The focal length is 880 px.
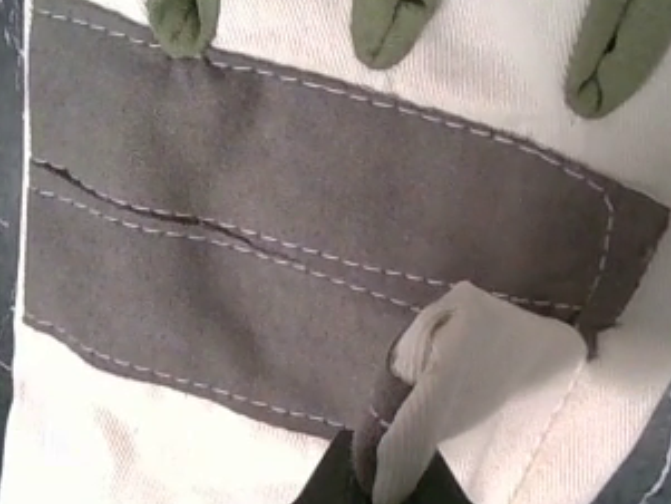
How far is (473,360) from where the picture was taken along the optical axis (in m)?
0.131

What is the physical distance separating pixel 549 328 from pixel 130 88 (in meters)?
0.088

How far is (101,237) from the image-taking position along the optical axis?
182mm

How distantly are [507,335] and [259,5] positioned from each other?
0.069 m

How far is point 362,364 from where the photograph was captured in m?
0.174

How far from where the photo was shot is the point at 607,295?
0.502 ft

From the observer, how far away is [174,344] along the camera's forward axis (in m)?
0.186

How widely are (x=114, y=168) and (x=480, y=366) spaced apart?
0.084 m

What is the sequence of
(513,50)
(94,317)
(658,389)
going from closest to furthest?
(513,50)
(658,389)
(94,317)

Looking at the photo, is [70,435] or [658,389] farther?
[70,435]

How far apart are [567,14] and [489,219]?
0.037 m

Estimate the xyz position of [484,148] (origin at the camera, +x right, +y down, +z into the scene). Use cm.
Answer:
(2.6, -1.7, 15.0)

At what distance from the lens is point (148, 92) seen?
6.54 inches

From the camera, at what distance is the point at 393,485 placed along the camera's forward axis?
111mm

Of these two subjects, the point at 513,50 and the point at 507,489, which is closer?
the point at 513,50

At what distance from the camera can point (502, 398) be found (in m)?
0.151

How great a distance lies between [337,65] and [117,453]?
107 millimetres

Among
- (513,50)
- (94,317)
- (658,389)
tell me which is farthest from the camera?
(94,317)

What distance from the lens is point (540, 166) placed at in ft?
0.485

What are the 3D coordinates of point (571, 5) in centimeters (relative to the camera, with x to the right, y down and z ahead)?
(3.6, -3.8, 13.6)

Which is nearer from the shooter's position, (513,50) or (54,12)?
(513,50)

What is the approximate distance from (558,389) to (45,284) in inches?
4.34

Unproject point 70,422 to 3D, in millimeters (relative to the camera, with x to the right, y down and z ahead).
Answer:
(-62, 40, 207)
